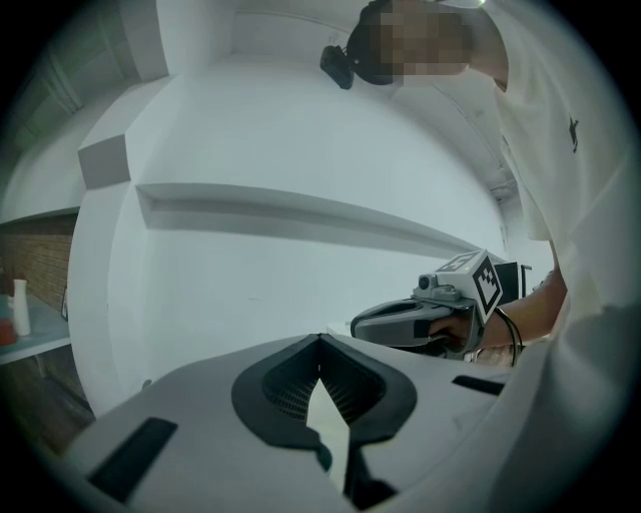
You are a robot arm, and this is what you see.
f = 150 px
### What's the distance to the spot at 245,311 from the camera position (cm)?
approximately 60.0 centimeters

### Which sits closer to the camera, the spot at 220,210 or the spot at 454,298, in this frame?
the spot at 454,298

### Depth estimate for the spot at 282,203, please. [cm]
approximately 66.3 centimeters

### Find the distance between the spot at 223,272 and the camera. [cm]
approximately 59.2 centimeters

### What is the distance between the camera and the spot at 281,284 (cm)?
approximately 66.2 centimeters

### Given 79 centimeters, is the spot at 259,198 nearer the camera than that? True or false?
true

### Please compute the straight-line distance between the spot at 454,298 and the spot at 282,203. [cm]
approximately 67.9 centimeters

